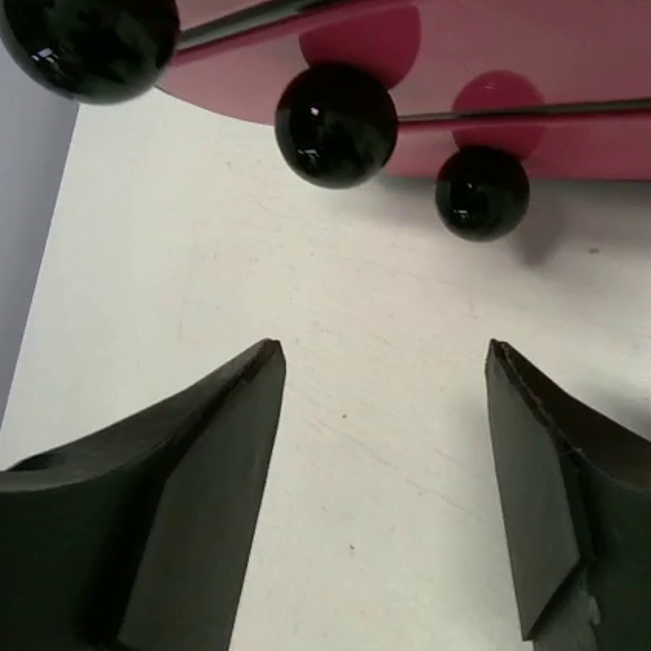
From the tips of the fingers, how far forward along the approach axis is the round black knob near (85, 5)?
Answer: approximately 0.015 m
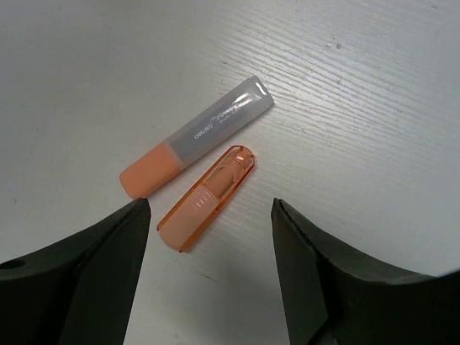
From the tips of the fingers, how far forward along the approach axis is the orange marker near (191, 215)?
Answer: approximately 0.034 m
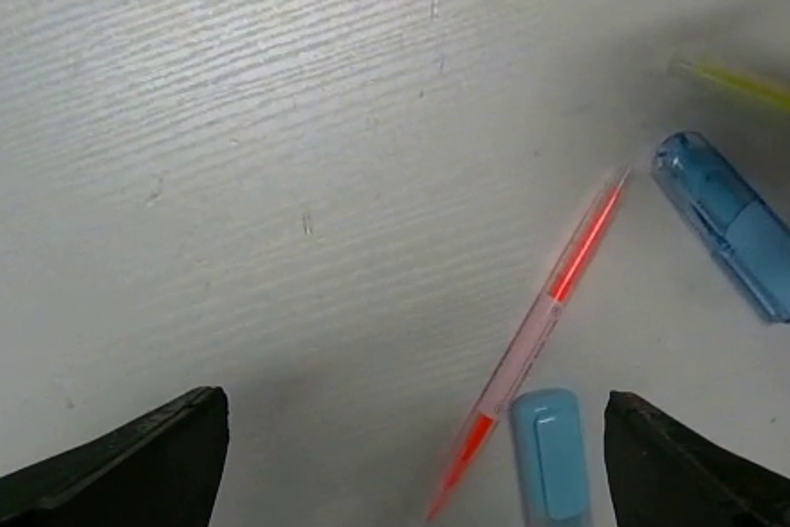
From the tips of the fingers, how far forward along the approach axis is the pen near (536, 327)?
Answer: approximately 0.082 m
